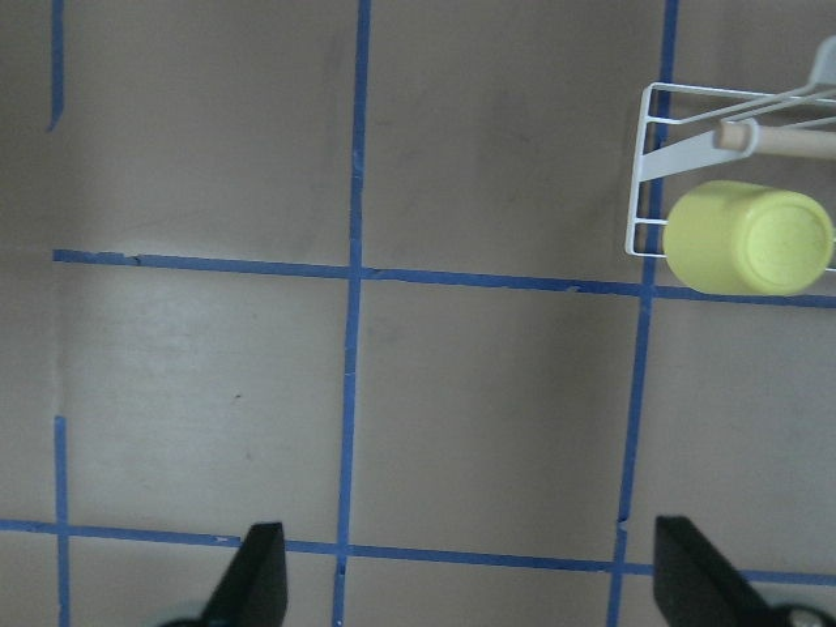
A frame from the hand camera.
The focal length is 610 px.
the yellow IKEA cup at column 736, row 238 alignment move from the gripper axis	right by 16.2 centimeters, up by 7.9 centimeters
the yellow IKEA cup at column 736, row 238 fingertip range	26.0 centimeters
